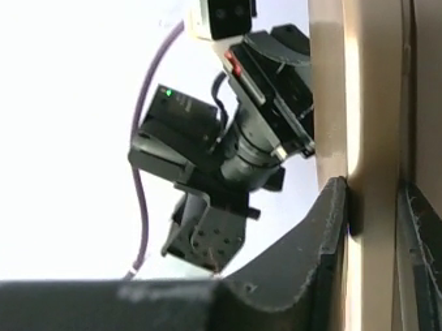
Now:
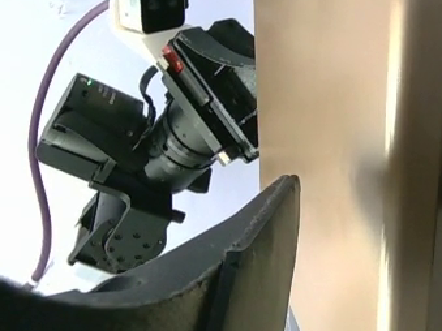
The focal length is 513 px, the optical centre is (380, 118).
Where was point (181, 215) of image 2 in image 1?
[257, 213]
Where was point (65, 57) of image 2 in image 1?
[160, 68]
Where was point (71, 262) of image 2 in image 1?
[163, 254]
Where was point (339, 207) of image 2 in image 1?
hidden
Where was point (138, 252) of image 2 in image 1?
[221, 247]
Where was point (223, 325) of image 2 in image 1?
on the gripper
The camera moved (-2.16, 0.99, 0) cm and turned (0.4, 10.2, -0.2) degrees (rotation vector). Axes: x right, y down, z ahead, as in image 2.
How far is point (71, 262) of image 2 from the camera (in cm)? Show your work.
Same point in image 1: (163, 254)
Lens distortion: too large to triangulate
Depth ≈ 41.1 cm
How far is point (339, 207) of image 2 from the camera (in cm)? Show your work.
Same point in image 1: hidden, so can't triangulate
Depth ≈ 16.3 cm
